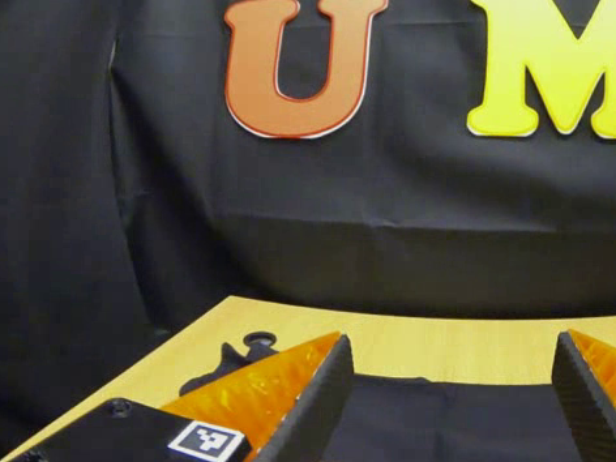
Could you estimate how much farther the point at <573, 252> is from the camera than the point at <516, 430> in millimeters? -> Roughly 228 millimetres farther from the camera.
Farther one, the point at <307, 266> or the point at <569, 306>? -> I'd go with the point at <307, 266>.
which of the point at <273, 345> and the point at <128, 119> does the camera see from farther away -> My answer is the point at <128, 119>.
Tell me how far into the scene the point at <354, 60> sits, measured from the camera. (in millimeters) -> I'd estimate 668 millimetres.
